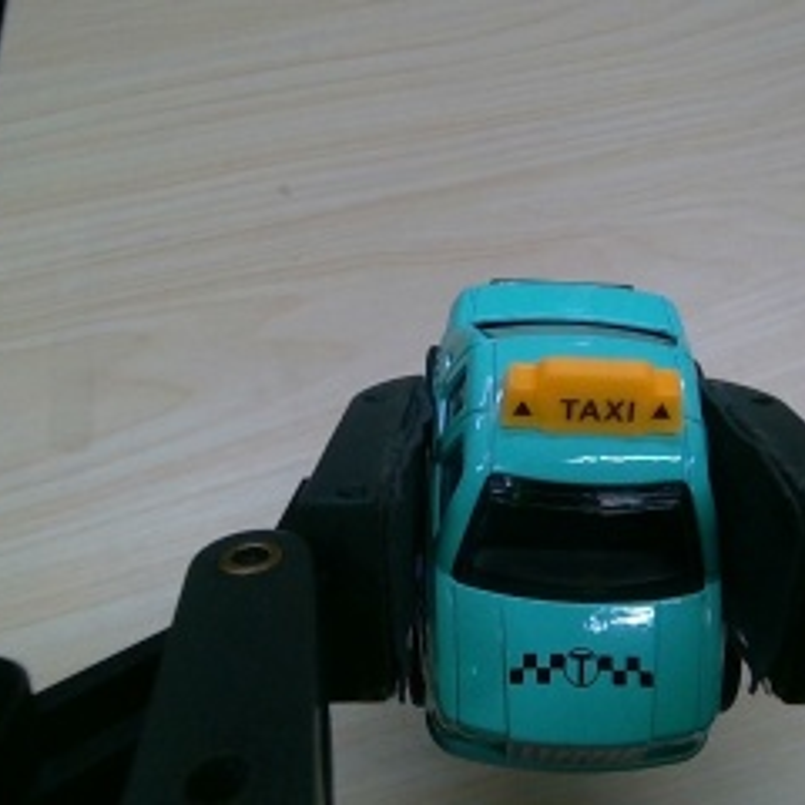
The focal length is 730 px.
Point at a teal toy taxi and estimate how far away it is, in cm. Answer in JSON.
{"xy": [568, 555], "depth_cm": 8.1}
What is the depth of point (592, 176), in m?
0.217
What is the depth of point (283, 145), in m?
0.227
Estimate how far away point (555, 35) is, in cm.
26.0
